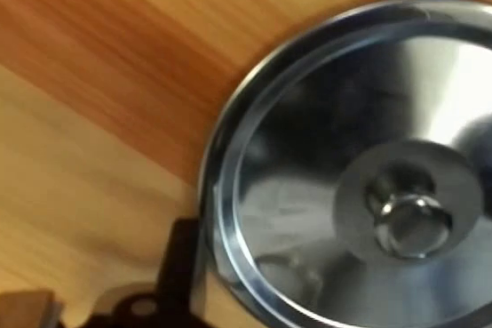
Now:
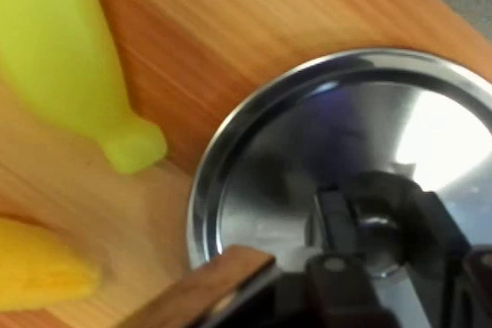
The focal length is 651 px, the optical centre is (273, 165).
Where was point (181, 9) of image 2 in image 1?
out of view
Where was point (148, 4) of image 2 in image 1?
out of view
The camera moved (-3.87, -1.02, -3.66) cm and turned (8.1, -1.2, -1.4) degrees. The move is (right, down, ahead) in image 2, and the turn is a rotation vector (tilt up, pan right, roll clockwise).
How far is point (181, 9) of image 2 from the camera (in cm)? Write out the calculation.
Match in image 1: out of view, so can't triangulate
Estimated depth ≈ 17.0 cm
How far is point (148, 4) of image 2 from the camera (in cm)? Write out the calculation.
Match in image 1: out of view, so can't triangulate
Estimated depth ≈ 17.0 cm
